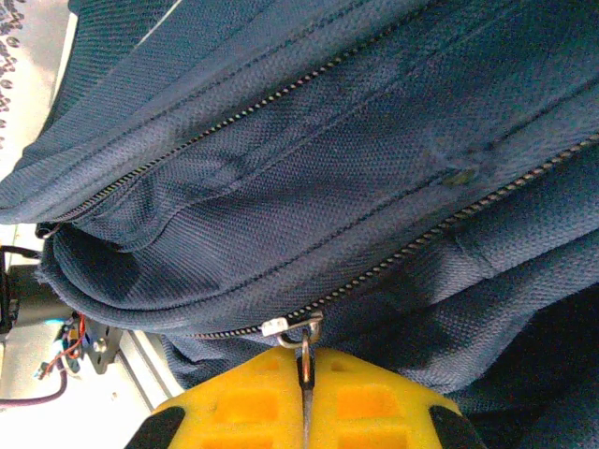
further back: the spot at (135,400) or the spot at (137,209) - The spot at (135,400).
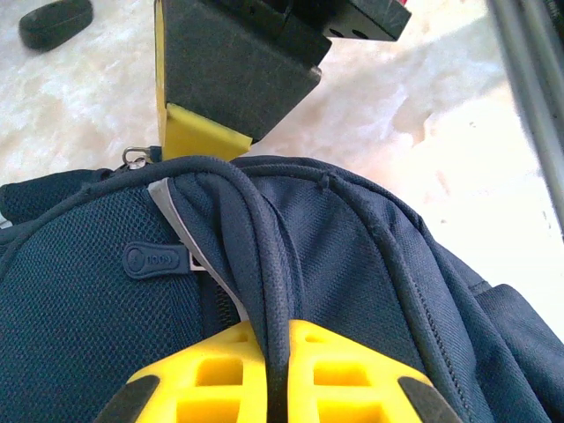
further back: the spot at (352,200) or the spot at (552,159) - The spot at (552,159).
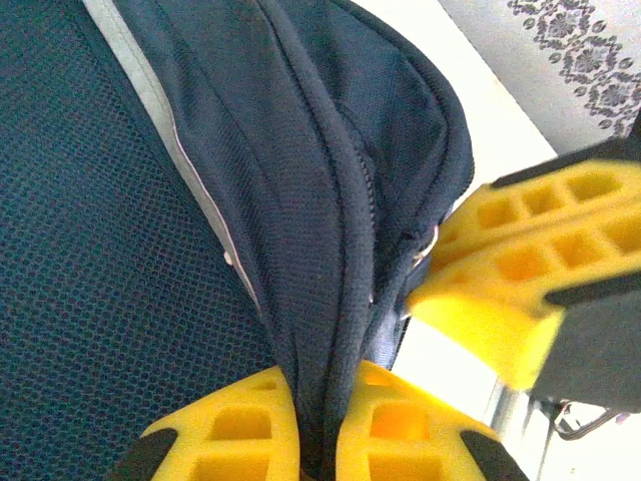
further back: the spot at (609,104) or the spot at (492,394) - The spot at (609,104).
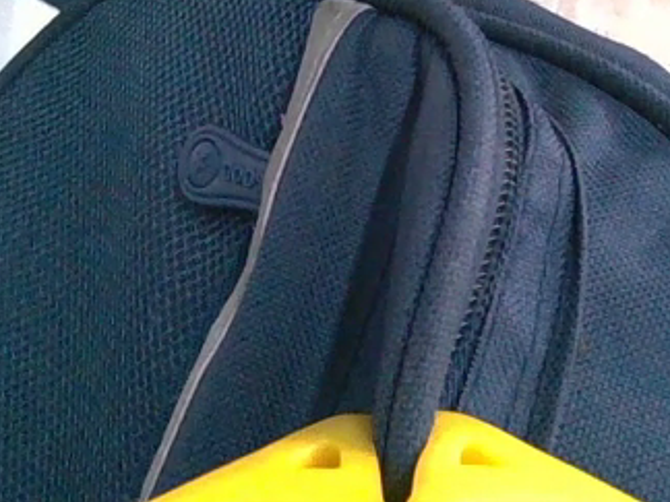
further back: the spot at (447,348) or the spot at (216,215) - The spot at (216,215).
